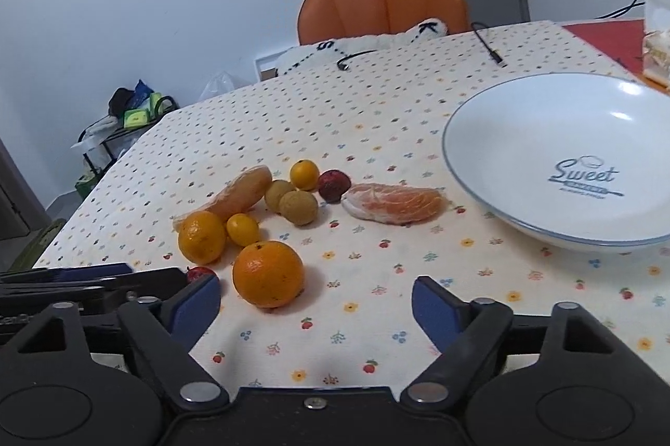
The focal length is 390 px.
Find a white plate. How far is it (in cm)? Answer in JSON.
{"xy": [582, 160], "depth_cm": 23.2}
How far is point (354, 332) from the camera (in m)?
0.196
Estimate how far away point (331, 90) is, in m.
0.508
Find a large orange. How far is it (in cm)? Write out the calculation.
Pixel: (267, 272)
Edges: (232, 274), (304, 274)
Size in pixels = 304 - 232 = 72 px
True size ≈ 4.2 cm
Depth = focal length × true size / size in pixels = 390 × 4.2 / 72 = 22.8 cm
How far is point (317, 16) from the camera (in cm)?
98.7
